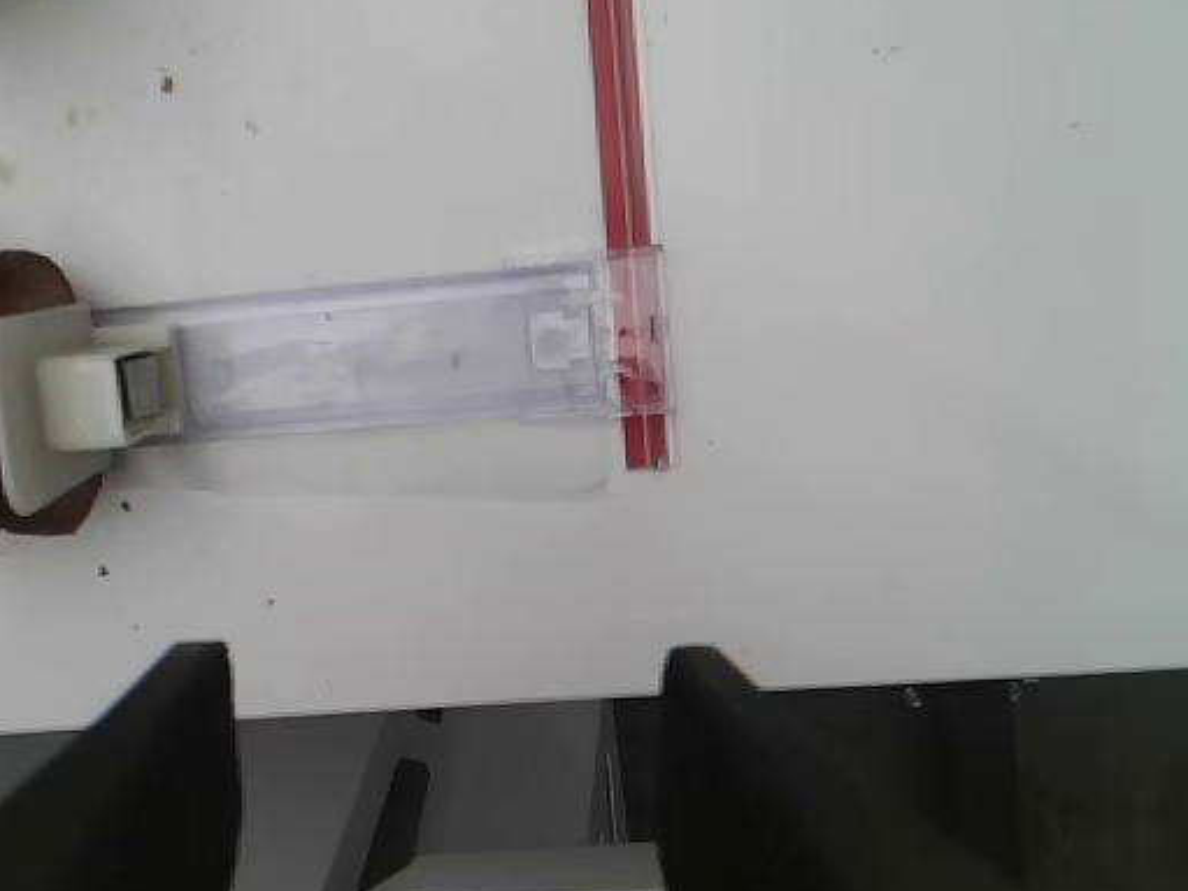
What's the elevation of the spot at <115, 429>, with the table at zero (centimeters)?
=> 4
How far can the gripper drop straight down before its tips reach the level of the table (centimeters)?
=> 16
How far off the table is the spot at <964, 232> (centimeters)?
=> 0
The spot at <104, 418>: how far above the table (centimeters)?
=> 4
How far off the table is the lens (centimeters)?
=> 27
